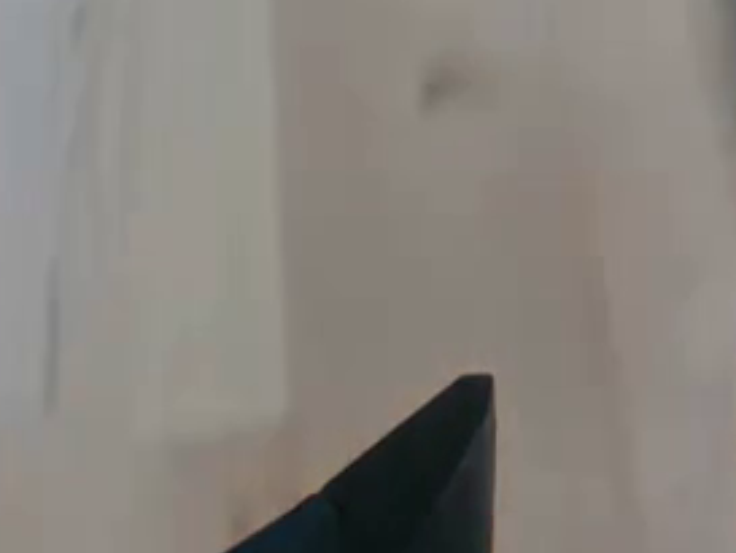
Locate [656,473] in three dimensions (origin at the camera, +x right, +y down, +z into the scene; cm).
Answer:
(8.0, 5.5, 23.5)

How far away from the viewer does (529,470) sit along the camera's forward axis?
9.50 inches

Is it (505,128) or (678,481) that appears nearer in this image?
(678,481)

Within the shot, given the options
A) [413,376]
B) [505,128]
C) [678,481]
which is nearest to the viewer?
[678,481]

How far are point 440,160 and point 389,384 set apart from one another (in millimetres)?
73

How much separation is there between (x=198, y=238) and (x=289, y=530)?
8.62 inches

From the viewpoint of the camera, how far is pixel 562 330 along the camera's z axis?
0.831ft

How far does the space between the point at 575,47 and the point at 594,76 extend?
1.3cm

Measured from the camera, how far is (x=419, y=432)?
0.288 feet

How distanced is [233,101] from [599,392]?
150mm

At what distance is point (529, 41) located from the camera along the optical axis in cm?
28.8

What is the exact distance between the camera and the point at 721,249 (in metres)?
0.25

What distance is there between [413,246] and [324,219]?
2.9cm

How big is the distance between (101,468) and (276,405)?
0.05m

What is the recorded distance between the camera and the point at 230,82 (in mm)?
299

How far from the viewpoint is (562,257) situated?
0.26 m

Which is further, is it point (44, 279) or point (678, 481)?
point (44, 279)

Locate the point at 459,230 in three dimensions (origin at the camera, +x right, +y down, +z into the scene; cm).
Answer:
(2.9, -1.4, 26.9)

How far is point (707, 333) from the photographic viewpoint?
0.805ft

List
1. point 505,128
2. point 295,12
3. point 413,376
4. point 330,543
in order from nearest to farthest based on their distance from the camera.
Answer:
point 330,543
point 413,376
point 505,128
point 295,12

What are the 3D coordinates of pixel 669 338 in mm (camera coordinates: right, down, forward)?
(89, 18, 247)

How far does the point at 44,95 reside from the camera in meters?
0.31
